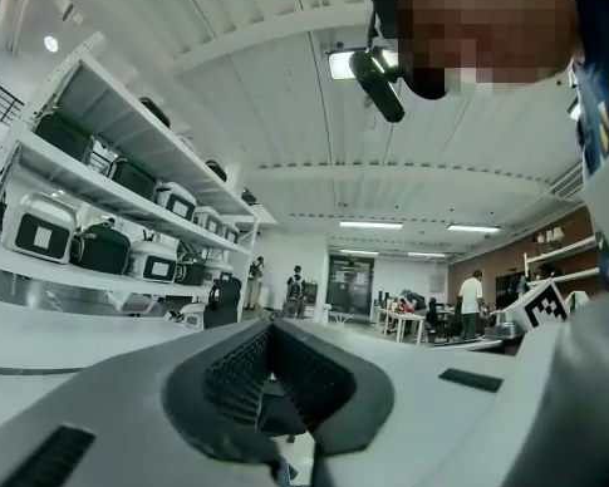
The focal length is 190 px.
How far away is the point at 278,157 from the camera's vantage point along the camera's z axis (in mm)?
2555

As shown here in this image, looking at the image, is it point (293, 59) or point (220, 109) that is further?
point (220, 109)

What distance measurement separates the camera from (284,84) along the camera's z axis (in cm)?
144.9

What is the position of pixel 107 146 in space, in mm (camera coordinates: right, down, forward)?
(-1324, -660, 777)

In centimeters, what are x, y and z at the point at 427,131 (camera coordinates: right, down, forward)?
(145.0, -124.0, 182.0)

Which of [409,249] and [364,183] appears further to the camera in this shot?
[409,249]

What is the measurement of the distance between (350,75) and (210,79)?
51.63 inches

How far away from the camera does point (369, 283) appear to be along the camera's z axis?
17.695 feet

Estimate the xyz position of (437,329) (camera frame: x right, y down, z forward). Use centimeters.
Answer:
(361.8, 231.7, 451.8)

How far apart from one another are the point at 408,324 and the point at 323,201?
4.093 meters

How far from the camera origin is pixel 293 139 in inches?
86.48

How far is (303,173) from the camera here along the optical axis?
2.704 meters

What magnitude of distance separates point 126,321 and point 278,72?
7.997 feet

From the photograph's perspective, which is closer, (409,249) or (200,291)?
(200,291)

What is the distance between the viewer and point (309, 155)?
2471 mm

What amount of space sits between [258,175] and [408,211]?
3.026 meters

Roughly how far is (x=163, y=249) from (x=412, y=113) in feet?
8.393

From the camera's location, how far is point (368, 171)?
2.555 meters

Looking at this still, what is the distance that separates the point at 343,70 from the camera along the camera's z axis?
39.52 inches

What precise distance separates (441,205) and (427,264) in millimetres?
2878

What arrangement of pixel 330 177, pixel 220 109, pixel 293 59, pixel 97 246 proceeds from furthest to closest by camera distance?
pixel 330 177, pixel 220 109, pixel 293 59, pixel 97 246

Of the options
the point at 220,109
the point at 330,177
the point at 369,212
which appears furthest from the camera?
the point at 369,212

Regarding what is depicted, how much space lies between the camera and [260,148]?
2.389m
